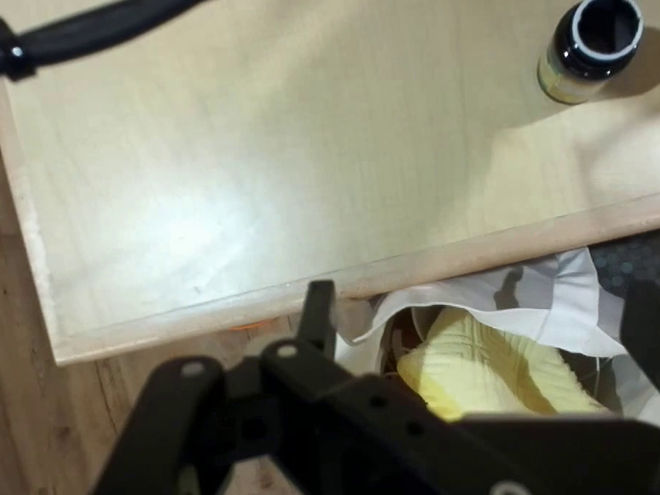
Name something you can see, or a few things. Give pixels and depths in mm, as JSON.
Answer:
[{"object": "yellow towel", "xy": [484, 364], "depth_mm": 378}]

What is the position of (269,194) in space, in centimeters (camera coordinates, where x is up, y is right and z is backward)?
(4.0, -4.5, -40.8)

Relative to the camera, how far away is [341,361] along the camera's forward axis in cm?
37.1

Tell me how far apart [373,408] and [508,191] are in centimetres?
31.3

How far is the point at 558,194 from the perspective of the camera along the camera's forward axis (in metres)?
0.364

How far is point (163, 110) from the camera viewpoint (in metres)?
0.423

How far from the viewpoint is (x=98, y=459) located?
130.7cm

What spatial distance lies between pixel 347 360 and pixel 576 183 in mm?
204

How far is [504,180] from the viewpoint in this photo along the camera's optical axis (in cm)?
37.1

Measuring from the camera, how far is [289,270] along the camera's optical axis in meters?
0.407

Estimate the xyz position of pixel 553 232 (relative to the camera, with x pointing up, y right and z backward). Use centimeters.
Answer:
(1.0, 16.0, -36.7)

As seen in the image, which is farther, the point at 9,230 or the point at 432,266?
the point at 9,230

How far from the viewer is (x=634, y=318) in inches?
5.72

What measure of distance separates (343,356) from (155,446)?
0.283 metres

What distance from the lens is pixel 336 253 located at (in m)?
0.399

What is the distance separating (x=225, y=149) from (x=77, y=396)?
43.79 inches

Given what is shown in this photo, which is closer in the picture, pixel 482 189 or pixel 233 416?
pixel 233 416

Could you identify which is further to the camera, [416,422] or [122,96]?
[122,96]
